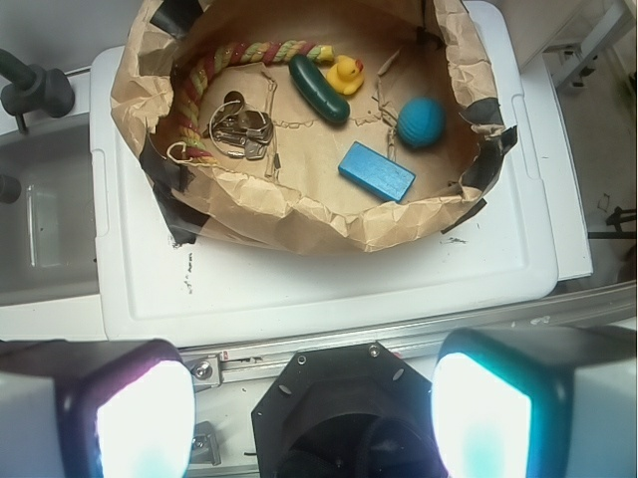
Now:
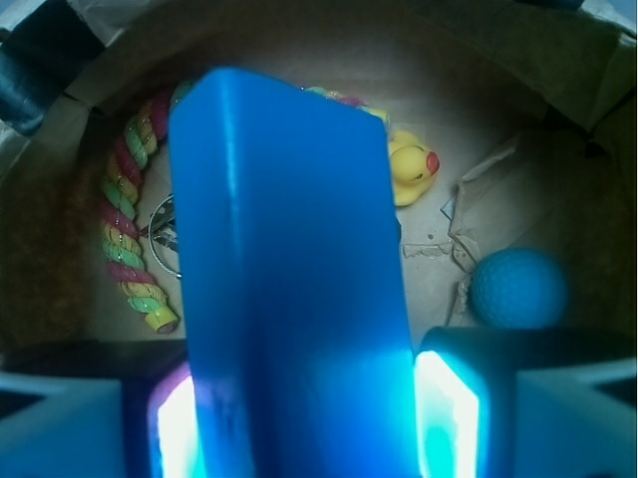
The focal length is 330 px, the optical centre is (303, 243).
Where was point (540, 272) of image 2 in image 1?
[424, 104]
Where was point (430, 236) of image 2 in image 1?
[369, 112]
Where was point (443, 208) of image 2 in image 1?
[372, 96]
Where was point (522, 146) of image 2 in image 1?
[406, 52]
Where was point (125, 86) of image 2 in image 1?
[191, 48]
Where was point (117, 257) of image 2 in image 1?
[193, 144]
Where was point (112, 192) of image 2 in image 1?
[185, 110]
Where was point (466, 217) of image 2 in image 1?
[385, 97]
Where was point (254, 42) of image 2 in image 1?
[257, 20]
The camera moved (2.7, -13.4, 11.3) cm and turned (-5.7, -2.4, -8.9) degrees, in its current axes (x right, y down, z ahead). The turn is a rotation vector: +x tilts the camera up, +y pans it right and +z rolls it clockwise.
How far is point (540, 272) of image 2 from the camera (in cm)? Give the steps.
Match in image 1: (424, 104)
Lens distortion: too large to triangulate
Depth by eye ≈ 13.5 cm
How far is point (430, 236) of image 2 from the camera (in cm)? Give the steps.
Match in image 1: (369, 112)
Lens distortion: small
With the camera's turn undone = (369, 112) rotated by (5.7, 2.4, 8.9) degrees = (410, 85)
Disparity in y = 85 - 236 = -151 px
Pixels from centre = 85 - 243 = -158 px
Depth = (focal length * move down - pixels from centre * move ahead) / disparity = (330 * (-13.4) - (-158) * 11.3) / (-151) = (-4422 - (-1785.4)) / (-151) = -2636.6 / (-151) = 17.5 cm
